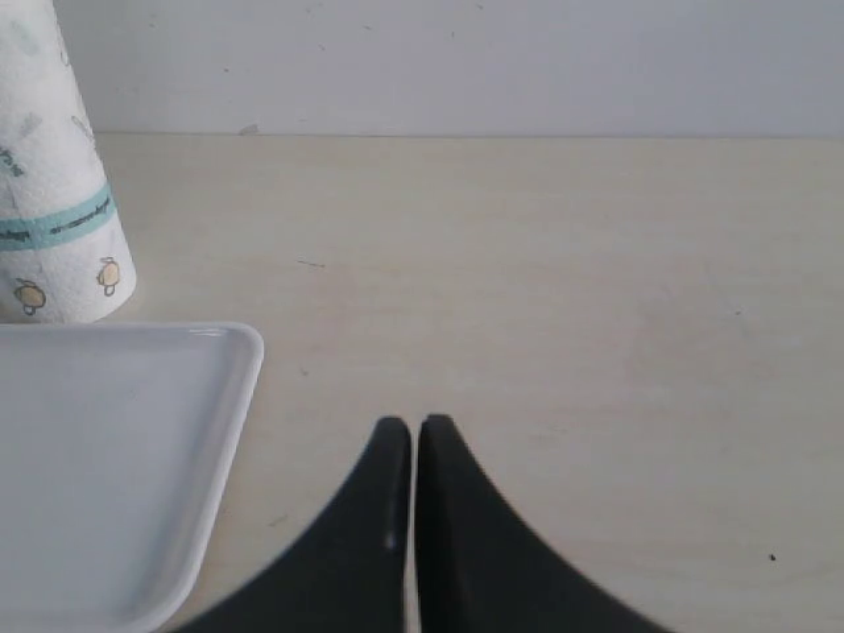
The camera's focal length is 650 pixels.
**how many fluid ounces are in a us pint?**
there are 16 us fluid ounces in a us pint.

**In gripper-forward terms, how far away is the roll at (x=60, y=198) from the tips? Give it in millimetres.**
276 mm from the fingertips.

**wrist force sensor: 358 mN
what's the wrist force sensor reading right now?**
the wrist force sensor reads 358 mN.

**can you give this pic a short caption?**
gripper over a mostly empty table

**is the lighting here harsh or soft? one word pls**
soft

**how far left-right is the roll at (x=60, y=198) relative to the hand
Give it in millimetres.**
I'd say 205 mm left.

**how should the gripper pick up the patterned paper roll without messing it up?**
grip gently, don't crush it

